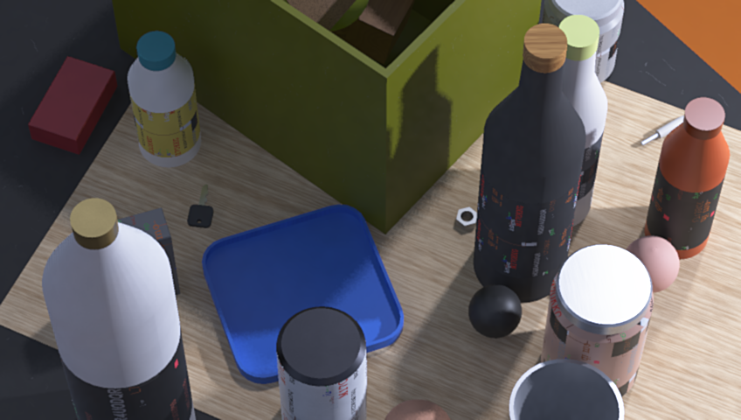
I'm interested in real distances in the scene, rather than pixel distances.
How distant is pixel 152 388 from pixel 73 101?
36.5 cm

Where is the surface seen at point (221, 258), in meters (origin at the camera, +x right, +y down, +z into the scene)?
(-0.122, 0.040, 1.668)

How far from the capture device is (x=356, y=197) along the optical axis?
5.482ft

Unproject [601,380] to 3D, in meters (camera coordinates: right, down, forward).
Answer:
(0.172, 0.127, 1.522)

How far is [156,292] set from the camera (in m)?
1.38

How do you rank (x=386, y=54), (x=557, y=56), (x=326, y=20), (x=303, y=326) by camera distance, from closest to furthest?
(x=557, y=56) → (x=303, y=326) → (x=326, y=20) → (x=386, y=54)

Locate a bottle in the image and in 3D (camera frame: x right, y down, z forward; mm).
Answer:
(529,174), at (116, -26, 1490)

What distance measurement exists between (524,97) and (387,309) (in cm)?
26.5

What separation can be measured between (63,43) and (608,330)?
58.1 cm

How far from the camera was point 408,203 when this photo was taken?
1.69 meters

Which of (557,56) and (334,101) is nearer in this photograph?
(557,56)

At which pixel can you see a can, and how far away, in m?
(322, 366), 1.481 m

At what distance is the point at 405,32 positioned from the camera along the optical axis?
179.0 centimetres

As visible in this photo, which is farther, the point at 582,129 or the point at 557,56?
the point at 582,129

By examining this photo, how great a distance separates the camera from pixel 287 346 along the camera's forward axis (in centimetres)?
149.0

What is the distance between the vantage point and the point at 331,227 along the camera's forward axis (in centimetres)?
168.4

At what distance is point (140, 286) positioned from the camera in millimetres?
1364

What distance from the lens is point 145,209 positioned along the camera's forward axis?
1697mm

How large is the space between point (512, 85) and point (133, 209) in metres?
0.34
